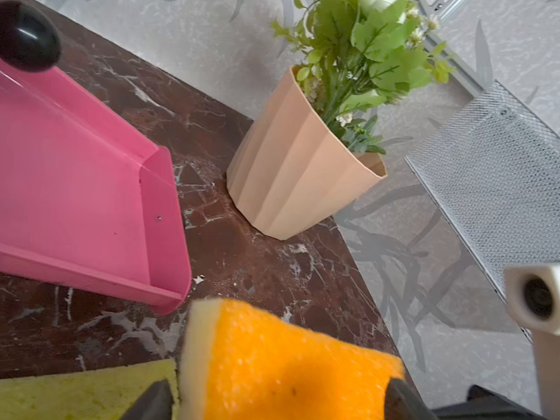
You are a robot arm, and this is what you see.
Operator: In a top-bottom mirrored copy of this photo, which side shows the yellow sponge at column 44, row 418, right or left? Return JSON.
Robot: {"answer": "left"}
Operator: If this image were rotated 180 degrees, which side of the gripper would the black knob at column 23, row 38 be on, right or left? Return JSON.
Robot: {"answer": "right"}
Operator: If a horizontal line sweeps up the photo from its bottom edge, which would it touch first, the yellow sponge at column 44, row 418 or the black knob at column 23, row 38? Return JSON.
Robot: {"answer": "the yellow sponge"}
